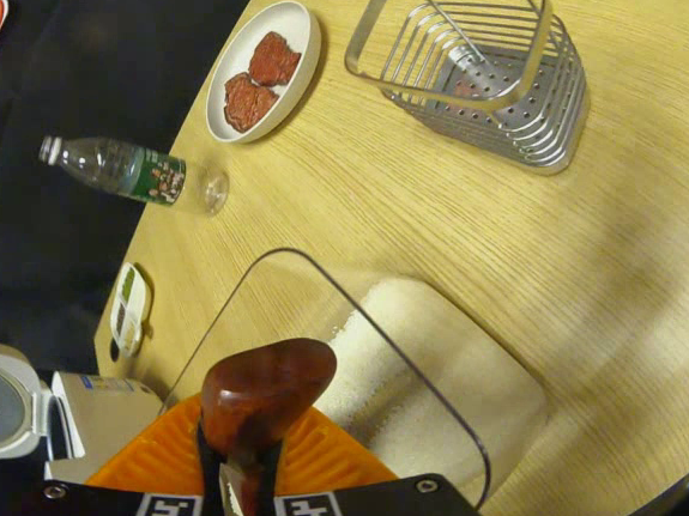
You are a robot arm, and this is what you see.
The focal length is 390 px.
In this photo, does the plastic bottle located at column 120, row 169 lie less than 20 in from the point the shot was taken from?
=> yes
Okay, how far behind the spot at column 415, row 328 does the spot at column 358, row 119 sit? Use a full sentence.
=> Relative to the camera, the spot at column 358, row 119 is deeper than the spot at column 415, row 328 by 2.5 in.
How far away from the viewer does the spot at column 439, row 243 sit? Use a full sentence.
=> From the viewpoint of this photo, the spot at column 439, row 243 is 10.2 in away.
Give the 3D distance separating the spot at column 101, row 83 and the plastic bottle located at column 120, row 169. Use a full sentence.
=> The Euclidean distance from the spot at column 101, row 83 to the plastic bottle located at column 120, row 169 measures 13.3 in.
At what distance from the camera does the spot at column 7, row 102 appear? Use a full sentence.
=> The spot at column 7, row 102 has a depth from the camera of 16.1 in.
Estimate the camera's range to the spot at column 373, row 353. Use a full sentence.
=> Measured from the camera, the spot at column 373, row 353 is 10.8 in away.
